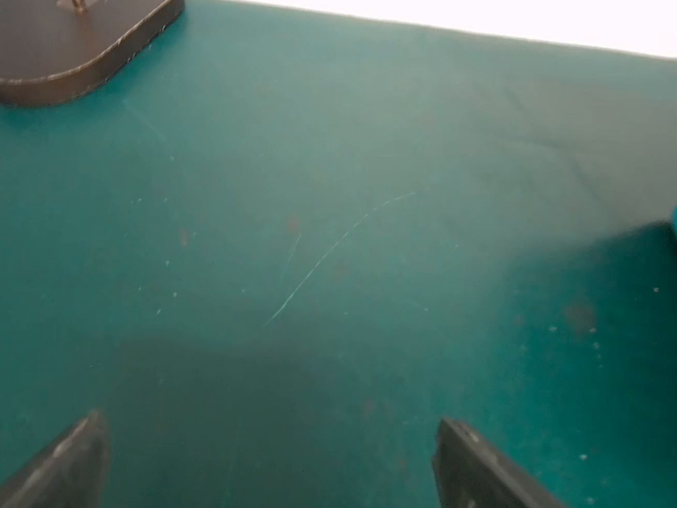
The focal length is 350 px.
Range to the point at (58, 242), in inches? 6.3 in
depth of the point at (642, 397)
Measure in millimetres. 192 mm
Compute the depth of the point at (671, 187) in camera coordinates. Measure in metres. 0.291 m
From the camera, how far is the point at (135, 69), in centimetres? 25.0 cm
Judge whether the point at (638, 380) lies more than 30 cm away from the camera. no
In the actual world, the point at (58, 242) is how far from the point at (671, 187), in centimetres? 40.0 cm
